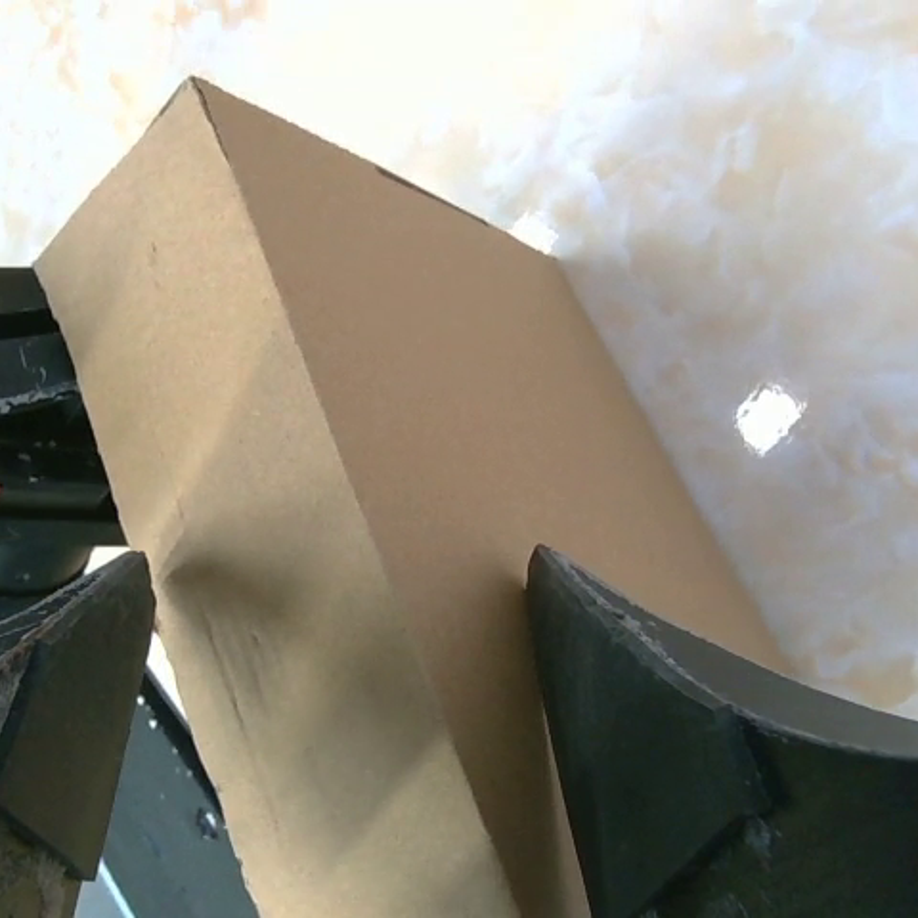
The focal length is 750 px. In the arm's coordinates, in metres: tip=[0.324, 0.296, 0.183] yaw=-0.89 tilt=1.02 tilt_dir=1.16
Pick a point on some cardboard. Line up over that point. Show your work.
Cardboard: pixel (356, 396)
Going straight down, the gripper lands at: (340, 566)
Offset right in the image ≈ 0.009 m
Offset up in the image ≈ 0.033 m
Image right, in the arm's axes = (cos(yaw), sin(yaw)) = (cos(-0.89), sin(-0.89)) = (0.629, -0.777)
Image up, in the arm's axes = (-sin(yaw), cos(yaw)) = (0.777, 0.629)
Move = offset right × image right + offset up × image up = 0.009 × (0.629, -0.777) + 0.033 × (0.777, 0.629) = (0.031, 0.014) m
Goal = tip + move = (0.324, 0.296) + (0.031, 0.014) = (0.355, 0.310) m
Length of the move = √(0.031² + 0.014²) = 0.034 m
Lined up before moving (within 0.02 m)? 0.034 ≥ 0.02, so no
